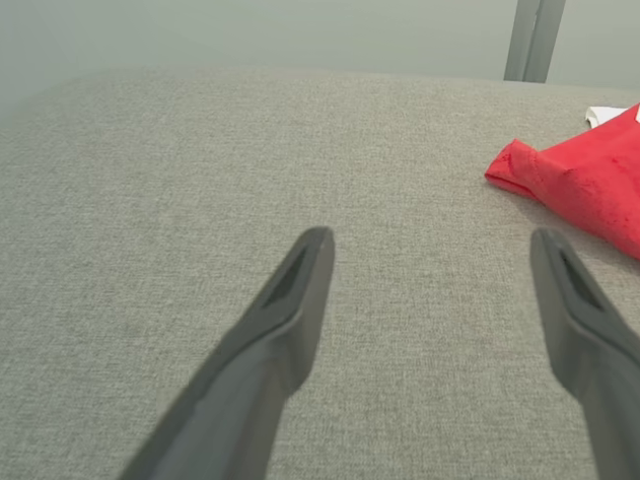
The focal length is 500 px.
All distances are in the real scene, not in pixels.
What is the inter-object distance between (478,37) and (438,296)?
0.621 metres

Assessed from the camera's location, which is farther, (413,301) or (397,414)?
(413,301)

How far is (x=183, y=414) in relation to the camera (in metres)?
0.071

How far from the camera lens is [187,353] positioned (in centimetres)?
22.5

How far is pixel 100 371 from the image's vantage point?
22.2 centimetres

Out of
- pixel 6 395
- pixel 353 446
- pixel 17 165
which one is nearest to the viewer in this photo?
pixel 353 446

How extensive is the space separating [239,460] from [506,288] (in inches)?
7.68

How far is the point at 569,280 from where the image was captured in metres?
0.086

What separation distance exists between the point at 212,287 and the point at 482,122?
239 mm

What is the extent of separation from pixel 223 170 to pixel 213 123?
6.8 cm

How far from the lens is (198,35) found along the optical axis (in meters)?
0.784

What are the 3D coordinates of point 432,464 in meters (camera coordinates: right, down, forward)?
(0.042, 0.084, 0.183)

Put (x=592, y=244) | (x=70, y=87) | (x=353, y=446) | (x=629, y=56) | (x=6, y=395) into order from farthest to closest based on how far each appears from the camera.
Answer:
(x=629, y=56)
(x=70, y=87)
(x=592, y=244)
(x=6, y=395)
(x=353, y=446)

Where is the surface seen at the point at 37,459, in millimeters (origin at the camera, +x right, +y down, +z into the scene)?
(-100, 79, 199)

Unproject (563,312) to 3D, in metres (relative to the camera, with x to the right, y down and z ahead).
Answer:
(0.042, 0.013, 0.081)

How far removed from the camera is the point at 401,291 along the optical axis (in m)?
0.239

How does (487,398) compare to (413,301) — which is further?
(413,301)

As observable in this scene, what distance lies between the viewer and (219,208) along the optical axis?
11.61 inches

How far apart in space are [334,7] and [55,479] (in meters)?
0.694

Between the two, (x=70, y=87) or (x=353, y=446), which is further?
(x=70, y=87)

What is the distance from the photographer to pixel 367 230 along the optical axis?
10.70 inches

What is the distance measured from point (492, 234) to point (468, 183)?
5.0cm

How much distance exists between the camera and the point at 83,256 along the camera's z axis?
0.900 ft
